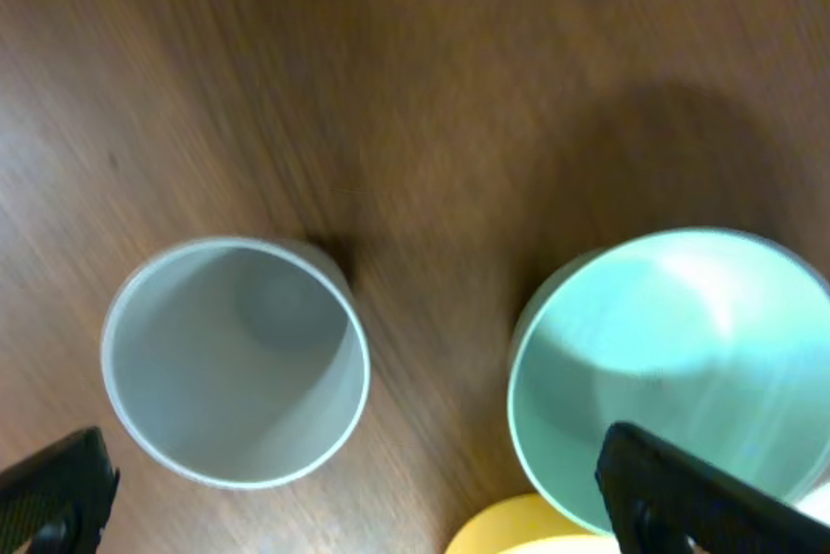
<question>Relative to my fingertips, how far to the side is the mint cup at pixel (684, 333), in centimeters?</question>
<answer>right: 14.3 cm</answer>
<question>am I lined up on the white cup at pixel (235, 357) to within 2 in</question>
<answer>no</answer>
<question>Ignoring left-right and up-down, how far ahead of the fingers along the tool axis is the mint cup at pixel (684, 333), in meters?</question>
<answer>approx. 0.120 m</answer>
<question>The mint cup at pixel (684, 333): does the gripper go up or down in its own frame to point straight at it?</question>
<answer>down</answer>
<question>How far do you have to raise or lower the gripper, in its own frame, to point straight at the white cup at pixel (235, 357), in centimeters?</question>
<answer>down: 5.7 cm</answer>
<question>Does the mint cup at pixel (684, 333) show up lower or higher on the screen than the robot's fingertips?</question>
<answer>higher</answer>
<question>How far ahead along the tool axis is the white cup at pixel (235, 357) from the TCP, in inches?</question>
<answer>approx. 4.3 in</answer>
